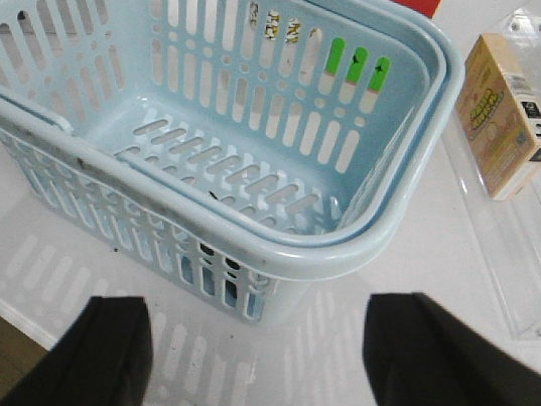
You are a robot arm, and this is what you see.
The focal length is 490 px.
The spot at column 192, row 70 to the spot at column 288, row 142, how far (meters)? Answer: 0.120
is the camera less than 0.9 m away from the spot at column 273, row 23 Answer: yes
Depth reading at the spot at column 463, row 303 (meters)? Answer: 0.444
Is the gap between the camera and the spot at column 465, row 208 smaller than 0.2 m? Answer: no
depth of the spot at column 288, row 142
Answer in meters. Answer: 0.482
